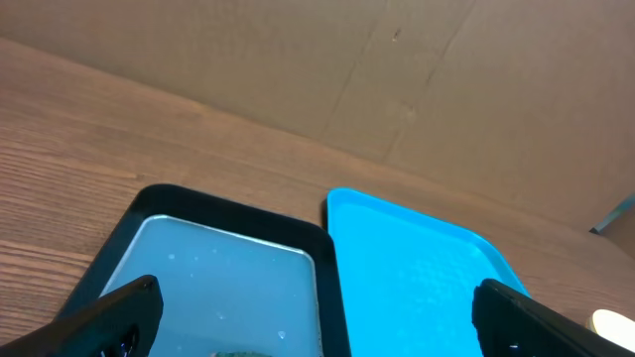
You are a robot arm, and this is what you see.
> Please estimate how far the point at (444,275) lies from the point at (456,247). (Unit: cm)
8.9
> the point at (192,134) further than 30 cm from cam
Answer yes or no.
yes
> Depth check: which is nearer the camera, the point at (444,275) or the point at (599,82)?
point at (444,275)
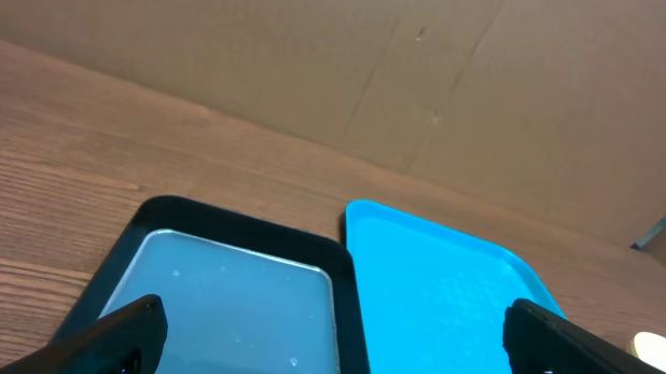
> Please estimate how far the point at (64,57) lies from the point at (391,187). (Unit: cm)
53.9
> the point at (596,121) further than 110 cm from cam
Answer yes or no.
no
> Depth check: which is nearer the camera, the point at (540,211) or the point at (445,58)?
point at (445,58)
